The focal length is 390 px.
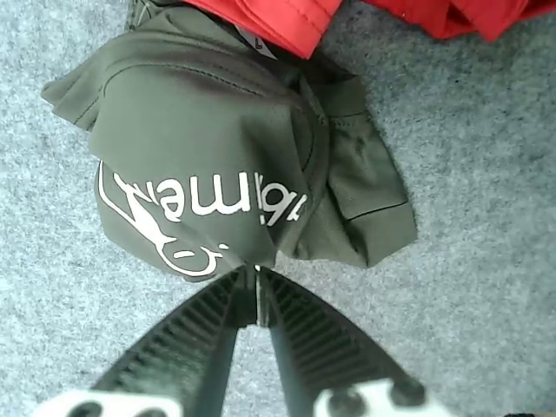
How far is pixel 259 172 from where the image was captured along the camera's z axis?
13.2cm

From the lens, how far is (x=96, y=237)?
241 mm

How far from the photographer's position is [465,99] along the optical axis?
19.4 cm

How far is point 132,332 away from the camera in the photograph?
25.7cm

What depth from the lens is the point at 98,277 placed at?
0.25 metres

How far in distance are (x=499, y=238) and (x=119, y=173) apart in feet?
0.63

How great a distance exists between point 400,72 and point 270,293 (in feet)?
0.45

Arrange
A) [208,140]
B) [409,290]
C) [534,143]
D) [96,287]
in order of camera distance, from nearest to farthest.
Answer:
[208,140] < [534,143] < [409,290] < [96,287]

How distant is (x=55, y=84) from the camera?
197 millimetres

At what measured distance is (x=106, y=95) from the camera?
165 mm

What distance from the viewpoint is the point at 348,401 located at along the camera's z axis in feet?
0.23

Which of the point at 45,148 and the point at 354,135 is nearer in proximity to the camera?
the point at 354,135

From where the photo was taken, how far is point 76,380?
27.3cm

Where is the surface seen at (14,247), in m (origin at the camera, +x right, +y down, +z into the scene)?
(-0.166, 0.024, 0.249)

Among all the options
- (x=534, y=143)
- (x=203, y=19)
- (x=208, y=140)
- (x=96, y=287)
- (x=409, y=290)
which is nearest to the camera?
(x=208, y=140)

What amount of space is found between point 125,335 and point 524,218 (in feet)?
0.81

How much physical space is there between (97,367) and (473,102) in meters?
0.28

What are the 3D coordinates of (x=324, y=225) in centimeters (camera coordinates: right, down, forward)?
(2.5, 0.8, 20.1)

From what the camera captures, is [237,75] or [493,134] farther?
[493,134]

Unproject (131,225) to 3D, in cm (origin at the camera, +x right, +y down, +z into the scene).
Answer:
(-6.8, 0.7, 18.4)

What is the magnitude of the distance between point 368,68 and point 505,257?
12.5 centimetres

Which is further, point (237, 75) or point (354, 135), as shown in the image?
point (354, 135)

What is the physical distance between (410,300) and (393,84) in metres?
0.12
